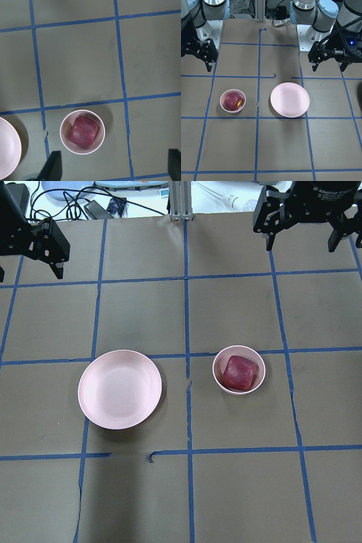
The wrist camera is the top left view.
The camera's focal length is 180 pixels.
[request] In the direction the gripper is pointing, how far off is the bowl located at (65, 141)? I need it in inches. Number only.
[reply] 11.8
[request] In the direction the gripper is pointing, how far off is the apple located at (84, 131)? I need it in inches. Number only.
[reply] 11.5
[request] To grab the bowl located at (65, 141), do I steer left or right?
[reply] left
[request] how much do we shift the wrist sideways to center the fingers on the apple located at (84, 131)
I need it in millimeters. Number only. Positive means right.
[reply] -58
